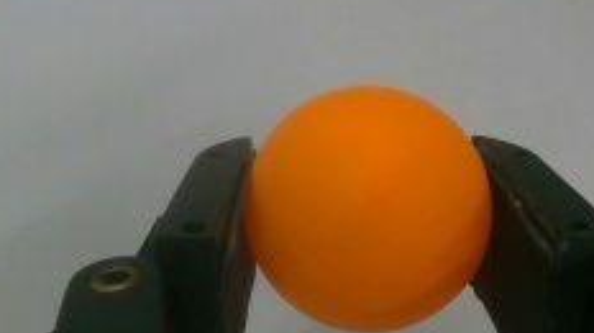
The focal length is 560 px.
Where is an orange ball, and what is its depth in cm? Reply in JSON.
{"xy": [369, 198], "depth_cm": 6.8}
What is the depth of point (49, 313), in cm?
15.4
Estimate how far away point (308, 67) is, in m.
0.224
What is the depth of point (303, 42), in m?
0.232
